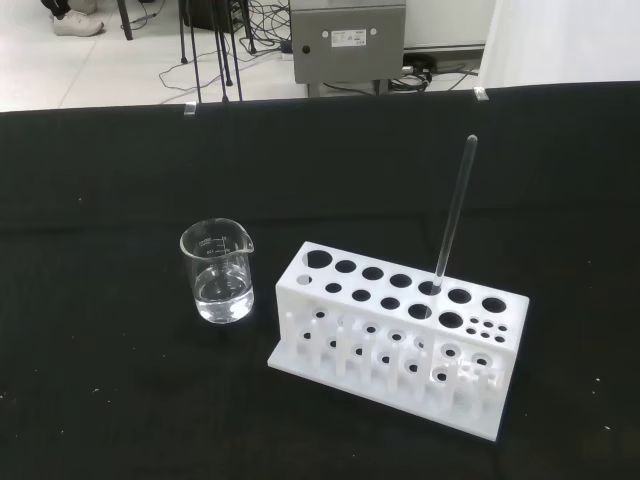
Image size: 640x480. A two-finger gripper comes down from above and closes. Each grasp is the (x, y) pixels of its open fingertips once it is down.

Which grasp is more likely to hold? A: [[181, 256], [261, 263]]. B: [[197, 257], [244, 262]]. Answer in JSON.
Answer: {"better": "A", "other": "too_narrow"}

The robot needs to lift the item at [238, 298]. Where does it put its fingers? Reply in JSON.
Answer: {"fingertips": [[175, 265], [260, 250]]}

